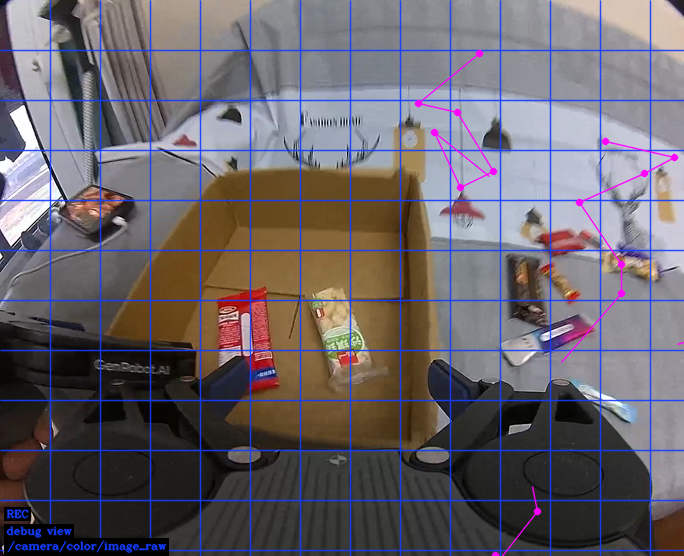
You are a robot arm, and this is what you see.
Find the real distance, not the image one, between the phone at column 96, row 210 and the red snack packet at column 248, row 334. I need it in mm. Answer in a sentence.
The distance is about 270 millimetres.
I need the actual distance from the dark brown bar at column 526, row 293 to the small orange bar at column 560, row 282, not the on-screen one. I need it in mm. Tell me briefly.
Best guess: 78 millimetres.
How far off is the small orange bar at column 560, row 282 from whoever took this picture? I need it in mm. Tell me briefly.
393 millimetres or so.
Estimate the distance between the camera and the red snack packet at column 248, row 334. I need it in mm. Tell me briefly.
Estimated at 343 millimetres.
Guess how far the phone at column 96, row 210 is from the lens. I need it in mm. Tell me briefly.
About 325 millimetres from the camera.
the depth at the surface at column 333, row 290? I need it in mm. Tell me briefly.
Depth: 361 millimetres.
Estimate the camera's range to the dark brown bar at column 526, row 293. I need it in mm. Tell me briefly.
Around 380 millimetres.
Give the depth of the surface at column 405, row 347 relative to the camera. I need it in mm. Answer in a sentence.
The depth is 330 millimetres.
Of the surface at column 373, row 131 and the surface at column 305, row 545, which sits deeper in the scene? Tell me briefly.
Probably the surface at column 373, row 131.
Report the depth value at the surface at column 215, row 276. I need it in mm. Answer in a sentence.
That's 420 millimetres.
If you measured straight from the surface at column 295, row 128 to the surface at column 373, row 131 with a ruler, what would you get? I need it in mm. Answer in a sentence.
They're about 154 millimetres apart.
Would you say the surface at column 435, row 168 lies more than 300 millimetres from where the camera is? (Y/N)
Y.
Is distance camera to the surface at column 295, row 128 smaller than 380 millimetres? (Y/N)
N.
